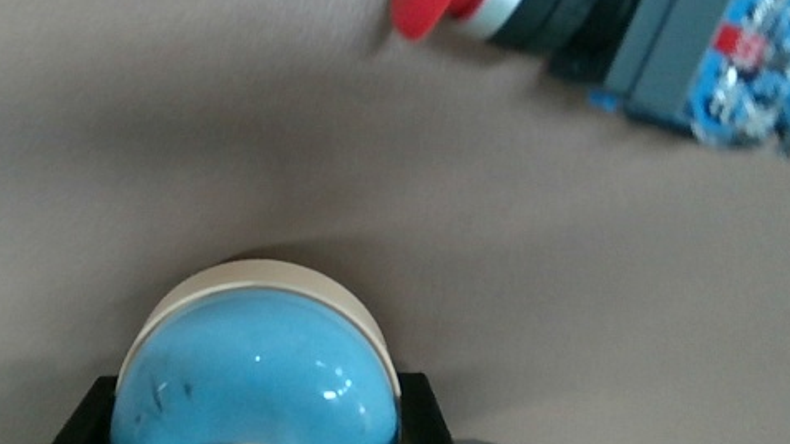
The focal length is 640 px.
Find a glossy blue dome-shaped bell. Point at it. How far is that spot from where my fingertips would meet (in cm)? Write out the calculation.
Where the fingertips would meet: pixel (260, 400), depth ≈ 16.4 cm
Glossy blue dome-shaped bell: pixel (256, 413), depth ≈ 11.7 cm
Forward = object depth - fingertip depth = 11.7 - 16.4 = -4.7 cm
Right of the fingertips ≈ 0.2 cm
Down from the fingertips ≈ -1.5 cm
Distance = √(forward² + right² + down²) = √((-4.7)² + 0.2² + (-1.5)²) = 4.9 cm
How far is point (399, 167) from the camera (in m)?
0.146
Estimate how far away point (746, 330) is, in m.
0.154
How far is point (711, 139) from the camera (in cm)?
11.7
